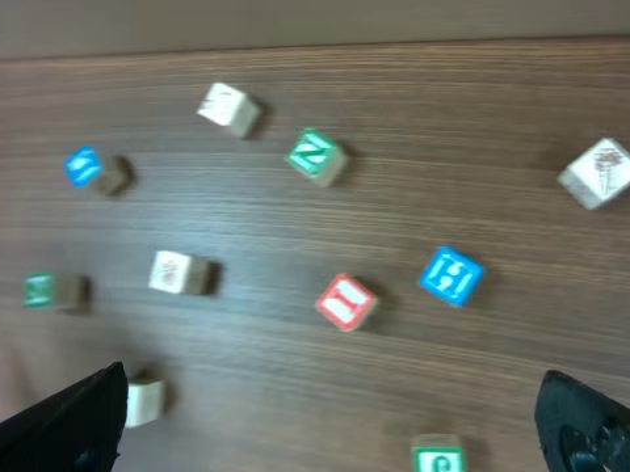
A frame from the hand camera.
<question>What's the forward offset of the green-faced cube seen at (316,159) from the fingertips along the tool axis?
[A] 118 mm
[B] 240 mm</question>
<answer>[B]</answer>
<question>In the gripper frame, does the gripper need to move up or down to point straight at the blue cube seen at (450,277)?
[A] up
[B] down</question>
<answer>[B]</answer>
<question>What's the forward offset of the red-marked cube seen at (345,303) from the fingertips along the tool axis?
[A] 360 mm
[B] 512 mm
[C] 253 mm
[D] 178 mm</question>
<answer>[D]</answer>
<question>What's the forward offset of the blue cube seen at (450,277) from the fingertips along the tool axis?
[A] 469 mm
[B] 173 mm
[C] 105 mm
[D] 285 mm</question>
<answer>[B]</answer>
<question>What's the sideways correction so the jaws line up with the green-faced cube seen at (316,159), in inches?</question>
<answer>0.5 in left</answer>
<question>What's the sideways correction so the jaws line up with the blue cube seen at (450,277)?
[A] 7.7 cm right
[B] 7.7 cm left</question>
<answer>[A]</answer>
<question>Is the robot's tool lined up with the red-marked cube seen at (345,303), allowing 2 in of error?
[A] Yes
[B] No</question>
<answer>[B]</answer>
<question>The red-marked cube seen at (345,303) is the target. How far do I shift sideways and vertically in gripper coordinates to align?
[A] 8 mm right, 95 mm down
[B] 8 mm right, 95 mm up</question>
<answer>[A]</answer>
